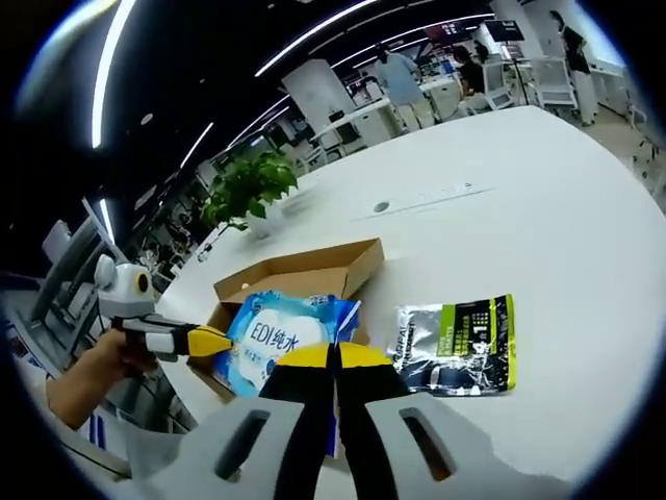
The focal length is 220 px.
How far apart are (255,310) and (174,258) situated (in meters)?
5.729

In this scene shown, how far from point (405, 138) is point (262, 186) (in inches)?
24.32

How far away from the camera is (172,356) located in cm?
16.8

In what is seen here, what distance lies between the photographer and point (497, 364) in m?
0.157

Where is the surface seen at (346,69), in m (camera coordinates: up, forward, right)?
(5.094, 4.810, 0.342)

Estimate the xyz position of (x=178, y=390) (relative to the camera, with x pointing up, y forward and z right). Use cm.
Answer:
(-38.6, 38.0, -41.7)

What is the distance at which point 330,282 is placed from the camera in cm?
32.8

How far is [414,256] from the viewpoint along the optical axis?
34.4 cm

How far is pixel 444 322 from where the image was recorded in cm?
23.3

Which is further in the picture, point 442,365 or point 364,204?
point 364,204

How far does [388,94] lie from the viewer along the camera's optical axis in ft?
6.768

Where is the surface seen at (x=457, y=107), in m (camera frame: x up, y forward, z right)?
(1.720, 2.011, 1.531)

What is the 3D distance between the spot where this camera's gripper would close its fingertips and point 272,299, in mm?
110

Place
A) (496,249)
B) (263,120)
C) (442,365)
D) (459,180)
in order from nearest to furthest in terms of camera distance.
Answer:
(442,365), (496,249), (459,180), (263,120)

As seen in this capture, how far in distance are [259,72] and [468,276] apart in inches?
190.16

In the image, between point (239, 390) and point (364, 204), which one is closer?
point (239, 390)

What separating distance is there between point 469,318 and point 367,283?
0.179 m

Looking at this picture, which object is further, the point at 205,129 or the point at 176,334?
the point at 205,129

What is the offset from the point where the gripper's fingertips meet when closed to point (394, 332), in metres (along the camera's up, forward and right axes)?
(-0.057, 0.134, 0.067)

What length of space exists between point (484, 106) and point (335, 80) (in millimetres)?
4480

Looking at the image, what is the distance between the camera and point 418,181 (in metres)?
0.510

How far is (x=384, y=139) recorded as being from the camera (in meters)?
2.826

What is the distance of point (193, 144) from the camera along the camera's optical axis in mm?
4616

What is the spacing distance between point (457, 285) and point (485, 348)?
0.100 meters

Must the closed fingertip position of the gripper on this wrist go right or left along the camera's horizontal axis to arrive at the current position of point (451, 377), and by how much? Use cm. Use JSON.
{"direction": "right", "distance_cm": 11.4}

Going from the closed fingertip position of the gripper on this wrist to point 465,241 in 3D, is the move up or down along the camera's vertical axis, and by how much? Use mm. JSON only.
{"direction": "up", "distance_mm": 63}

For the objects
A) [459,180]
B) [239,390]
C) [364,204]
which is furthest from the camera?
[364,204]
